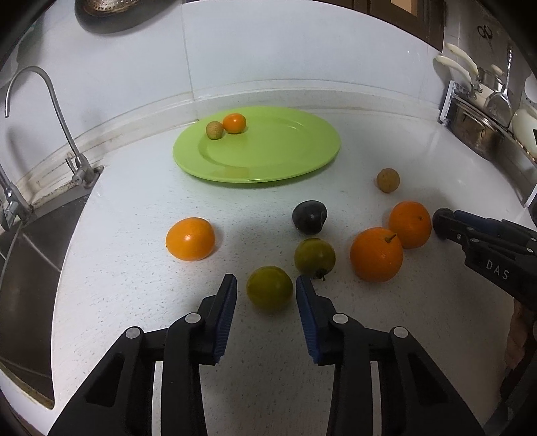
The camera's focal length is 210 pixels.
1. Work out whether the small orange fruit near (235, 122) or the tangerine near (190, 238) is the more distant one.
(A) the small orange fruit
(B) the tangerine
A
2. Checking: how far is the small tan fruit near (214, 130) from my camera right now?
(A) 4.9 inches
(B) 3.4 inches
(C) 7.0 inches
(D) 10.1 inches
D
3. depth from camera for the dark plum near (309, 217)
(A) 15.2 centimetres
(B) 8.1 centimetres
A
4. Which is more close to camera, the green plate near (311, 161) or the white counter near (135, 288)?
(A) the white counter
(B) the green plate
A
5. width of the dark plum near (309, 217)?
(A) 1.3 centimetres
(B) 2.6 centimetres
B
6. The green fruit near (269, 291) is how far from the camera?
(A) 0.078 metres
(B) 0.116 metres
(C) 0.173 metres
B
